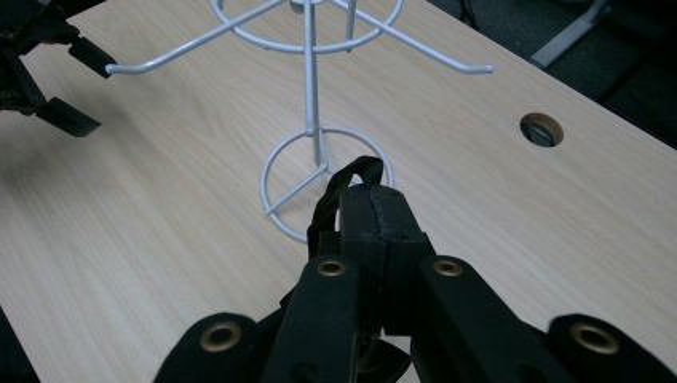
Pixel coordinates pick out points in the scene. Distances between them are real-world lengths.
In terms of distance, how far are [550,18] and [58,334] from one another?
5.854ft

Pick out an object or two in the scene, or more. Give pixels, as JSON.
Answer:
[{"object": "strap", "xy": [344, 182]}]

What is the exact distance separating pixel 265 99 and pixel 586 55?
1.434 metres

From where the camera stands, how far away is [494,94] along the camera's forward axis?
0.419m

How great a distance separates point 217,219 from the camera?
1.116 feet

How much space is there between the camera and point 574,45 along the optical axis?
1320 mm

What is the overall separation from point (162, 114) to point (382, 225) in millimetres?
388

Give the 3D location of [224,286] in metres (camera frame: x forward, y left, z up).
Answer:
(0.311, 0.102, -0.086)

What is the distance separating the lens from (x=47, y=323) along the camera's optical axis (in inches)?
11.60

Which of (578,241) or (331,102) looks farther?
(331,102)

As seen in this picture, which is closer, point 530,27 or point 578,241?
point 578,241

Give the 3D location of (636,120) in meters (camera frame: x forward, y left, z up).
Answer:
(1.193, -1.033, 0.245)

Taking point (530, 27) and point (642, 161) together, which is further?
point (530, 27)

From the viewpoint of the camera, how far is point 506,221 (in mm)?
346

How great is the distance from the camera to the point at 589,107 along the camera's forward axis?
0.413 m

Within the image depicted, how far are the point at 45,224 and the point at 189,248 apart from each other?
146 millimetres

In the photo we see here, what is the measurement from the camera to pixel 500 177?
368 millimetres

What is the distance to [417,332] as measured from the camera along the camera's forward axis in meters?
0.080
